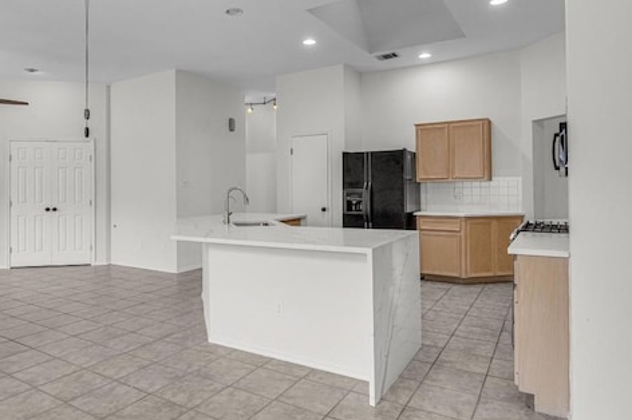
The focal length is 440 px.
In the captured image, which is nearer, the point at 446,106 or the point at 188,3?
the point at 188,3

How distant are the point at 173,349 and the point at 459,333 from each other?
238cm

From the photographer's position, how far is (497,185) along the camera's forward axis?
618 cm

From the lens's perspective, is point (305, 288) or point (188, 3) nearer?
point (305, 288)

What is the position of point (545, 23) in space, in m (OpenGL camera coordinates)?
(2.47, 2.03, -4.99)

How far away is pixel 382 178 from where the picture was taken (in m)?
5.96

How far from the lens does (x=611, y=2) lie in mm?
2128

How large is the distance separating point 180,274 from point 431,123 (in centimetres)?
413

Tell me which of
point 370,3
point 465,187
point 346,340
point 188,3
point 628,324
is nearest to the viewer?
point 628,324

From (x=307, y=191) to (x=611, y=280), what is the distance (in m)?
4.71

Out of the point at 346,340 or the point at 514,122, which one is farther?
the point at 514,122

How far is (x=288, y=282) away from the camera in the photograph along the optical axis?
3.22 m

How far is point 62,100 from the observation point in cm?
681

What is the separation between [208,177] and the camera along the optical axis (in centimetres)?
705

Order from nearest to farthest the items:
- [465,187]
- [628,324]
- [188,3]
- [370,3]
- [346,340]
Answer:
[628,324] < [346,340] < [188,3] < [370,3] < [465,187]

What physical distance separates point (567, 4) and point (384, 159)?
377cm

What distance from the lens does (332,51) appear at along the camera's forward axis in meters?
5.64

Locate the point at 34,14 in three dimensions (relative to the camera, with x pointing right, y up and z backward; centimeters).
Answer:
(-276, 192, -402)

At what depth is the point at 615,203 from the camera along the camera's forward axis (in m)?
2.18

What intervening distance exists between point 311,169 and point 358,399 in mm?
4228

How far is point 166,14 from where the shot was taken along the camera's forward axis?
4.19m

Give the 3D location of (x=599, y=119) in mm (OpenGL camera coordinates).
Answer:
(1309, 426, -2193)

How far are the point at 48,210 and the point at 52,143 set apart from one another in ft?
3.58
